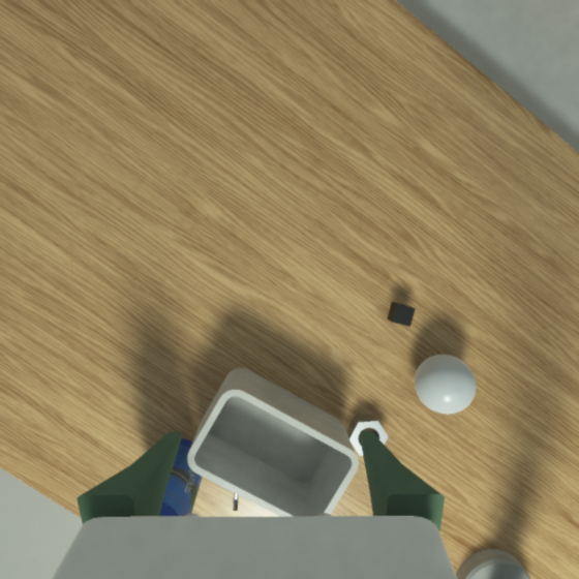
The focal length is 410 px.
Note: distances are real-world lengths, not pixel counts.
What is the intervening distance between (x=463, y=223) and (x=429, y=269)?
6.4cm

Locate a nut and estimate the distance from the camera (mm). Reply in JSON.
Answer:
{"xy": [361, 425], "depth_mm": 462}

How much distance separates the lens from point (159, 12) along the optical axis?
0.433 metres

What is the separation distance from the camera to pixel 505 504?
50.1 cm

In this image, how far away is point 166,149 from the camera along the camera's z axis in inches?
17.51

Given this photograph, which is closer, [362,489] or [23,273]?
[23,273]

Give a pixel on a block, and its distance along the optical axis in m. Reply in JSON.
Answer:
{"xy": [400, 313], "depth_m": 0.453}

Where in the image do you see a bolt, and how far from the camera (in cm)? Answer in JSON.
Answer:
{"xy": [235, 503], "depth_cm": 47.6}

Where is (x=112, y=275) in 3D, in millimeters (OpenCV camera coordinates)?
(-195, -15, 453)

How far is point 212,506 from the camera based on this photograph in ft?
1.581

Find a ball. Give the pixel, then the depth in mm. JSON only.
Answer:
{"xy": [445, 384], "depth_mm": 422}

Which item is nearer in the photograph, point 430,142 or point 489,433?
point 430,142

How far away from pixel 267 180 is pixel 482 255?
0.852ft

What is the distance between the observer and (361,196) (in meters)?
0.460

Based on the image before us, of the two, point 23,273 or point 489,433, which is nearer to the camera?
point 23,273

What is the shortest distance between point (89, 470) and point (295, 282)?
31.8 centimetres

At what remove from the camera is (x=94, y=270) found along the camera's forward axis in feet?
1.482

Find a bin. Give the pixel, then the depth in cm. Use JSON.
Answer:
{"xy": [273, 448], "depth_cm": 47.7}

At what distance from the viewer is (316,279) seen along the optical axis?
1.527 feet

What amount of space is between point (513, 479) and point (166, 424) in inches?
16.49

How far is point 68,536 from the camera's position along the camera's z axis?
1.272 meters

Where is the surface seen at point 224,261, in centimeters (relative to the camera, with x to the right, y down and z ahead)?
(-7.2, -3.2, 45.8)
